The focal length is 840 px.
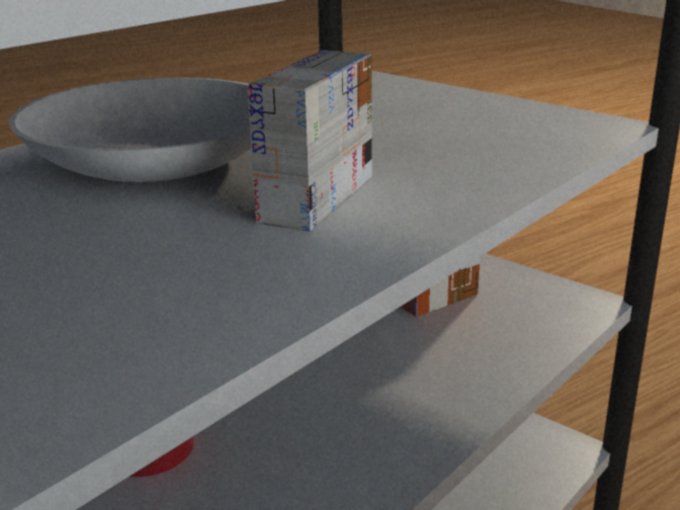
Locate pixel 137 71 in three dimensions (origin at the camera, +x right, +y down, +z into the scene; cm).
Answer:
(-59.8, -54.2, 250.1)

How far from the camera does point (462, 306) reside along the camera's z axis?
0.601 meters

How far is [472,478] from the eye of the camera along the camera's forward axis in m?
0.631

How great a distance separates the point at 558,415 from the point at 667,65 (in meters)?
0.515

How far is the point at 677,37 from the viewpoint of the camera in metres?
0.512

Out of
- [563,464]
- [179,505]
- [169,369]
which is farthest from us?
[563,464]

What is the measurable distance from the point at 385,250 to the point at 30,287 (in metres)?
0.150

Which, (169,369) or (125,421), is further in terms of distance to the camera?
(169,369)

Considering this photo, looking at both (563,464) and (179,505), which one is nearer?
(179,505)

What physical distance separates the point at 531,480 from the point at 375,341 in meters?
0.178

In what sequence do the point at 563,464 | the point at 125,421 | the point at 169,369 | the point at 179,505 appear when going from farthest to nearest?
the point at 563,464, the point at 179,505, the point at 169,369, the point at 125,421

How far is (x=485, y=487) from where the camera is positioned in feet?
2.040

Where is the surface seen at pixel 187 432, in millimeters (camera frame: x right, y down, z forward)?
(-50, 58, 276)

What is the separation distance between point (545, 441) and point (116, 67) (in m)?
2.181

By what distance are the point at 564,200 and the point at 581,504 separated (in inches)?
18.10

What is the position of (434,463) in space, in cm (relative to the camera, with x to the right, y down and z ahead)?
(5.1, 11.2, 44.5)

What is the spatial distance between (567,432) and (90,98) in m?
0.444

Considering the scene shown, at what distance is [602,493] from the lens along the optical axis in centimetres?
67.1

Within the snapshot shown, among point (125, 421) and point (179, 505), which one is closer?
point (125, 421)

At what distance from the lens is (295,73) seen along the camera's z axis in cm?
39.5

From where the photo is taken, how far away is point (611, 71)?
8.015 feet

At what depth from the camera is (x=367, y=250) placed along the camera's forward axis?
0.377 m

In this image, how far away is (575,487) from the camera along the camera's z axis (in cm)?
61.9
